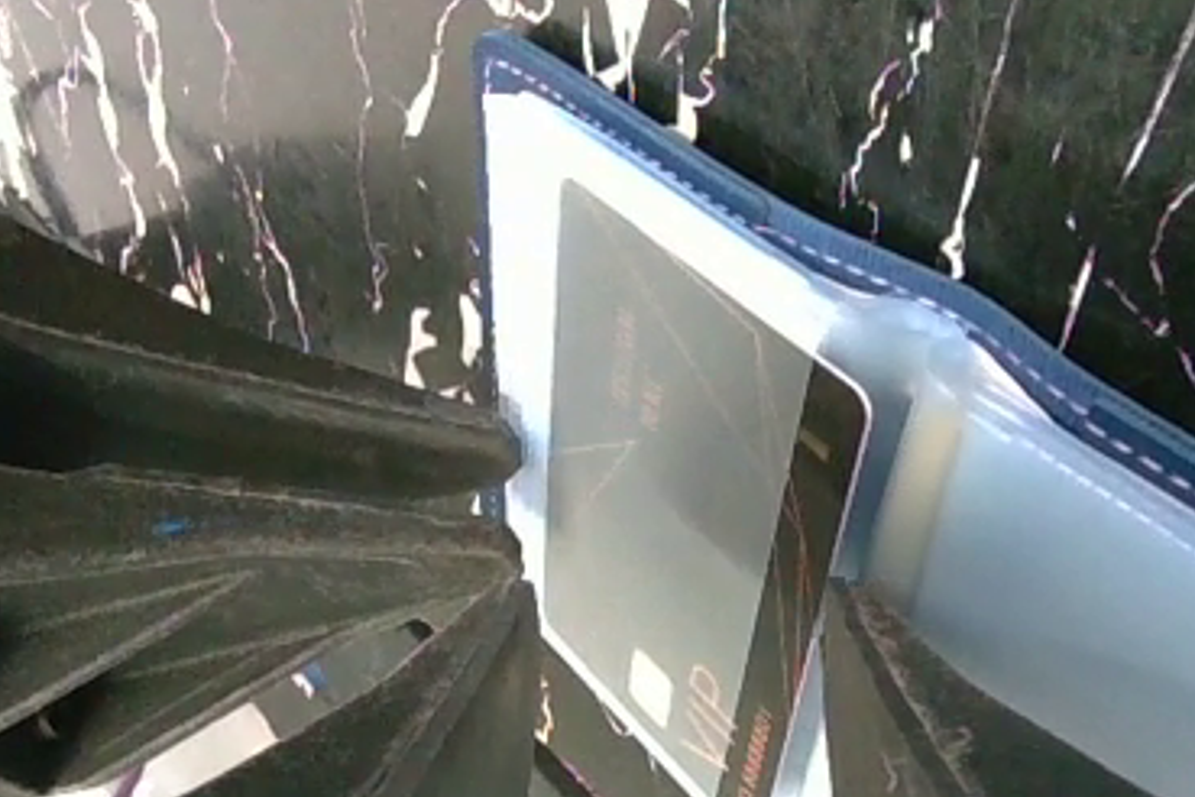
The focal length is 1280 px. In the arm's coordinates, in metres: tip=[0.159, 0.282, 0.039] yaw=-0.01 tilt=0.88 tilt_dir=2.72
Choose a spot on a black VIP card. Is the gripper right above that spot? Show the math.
Black VIP card: pixel (707, 445)
Spot straight below the gripper: (762, 565)
Offset right in the picture ≈ -0.009 m
Offset up in the picture ≈ 0.014 m
Picture right, in the arm's axes = (cos(yaw), sin(yaw)) = (cos(-0.01), sin(-0.01)) = (1.000, -0.010)
Picture up, in the arm's axes = (-sin(yaw), cos(yaw)) = (0.010, 1.000)
Move = offset right × picture right + offset up × picture up = -0.009 × (1.000, -0.010) + 0.014 × (0.010, 1.000) = (-0.009, 0.014) m
New position = tip + move = (0.159, 0.282) + (-0.009, 0.014) = (0.150, 0.296) m
Distance to move = √((-0.009)² + 0.014²) = 0.017 m
Lined up (within 0.02 m)? 0.017 < 0.02, so yes
